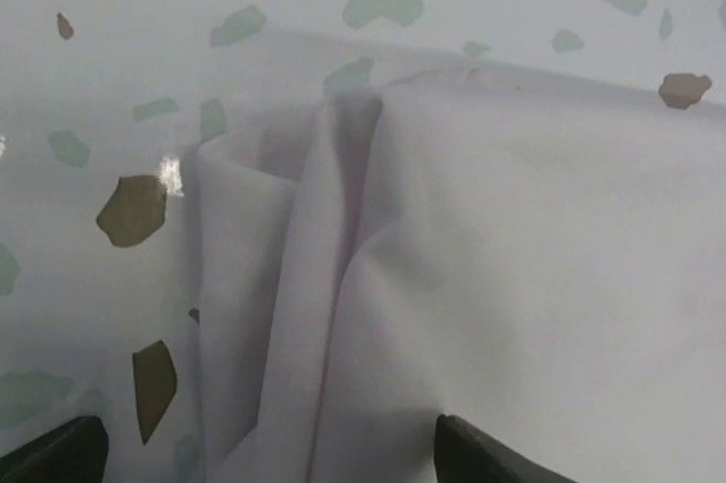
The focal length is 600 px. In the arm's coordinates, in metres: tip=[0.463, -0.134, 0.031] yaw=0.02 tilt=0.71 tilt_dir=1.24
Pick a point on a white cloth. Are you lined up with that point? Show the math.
White cloth: pixel (540, 265)
Spot straight below the gripper: (265, 427)
Error right in the picture ≈ 0.069 m
Error up in the picture ≈ 0.040 m
Picture right, in the arm's axes = (cos(yaw), sin(yaw)) = (cos(0.02), sin(0.02)) = (1.000, 0.020)
Picture up, in the arm's axes = (-sin(yaw), cos(yaw)) = (-0.020, 1.000)
Move = error right * picture right + error up * picture up = 0.069 * (1.000, 0.020) + 0.040 * (-0.020, 1.000) = (0.068, 0.041) m
Target = tip + move = (0.463, -0.134) + (0.068, 0.041) = (0.531, -0.093) m
Length of the move = sqrt(0.068^2 + 0.041^2) = 0.079 m
Lined up (within 0.02 m)? 0.079 >= 0.02, so no
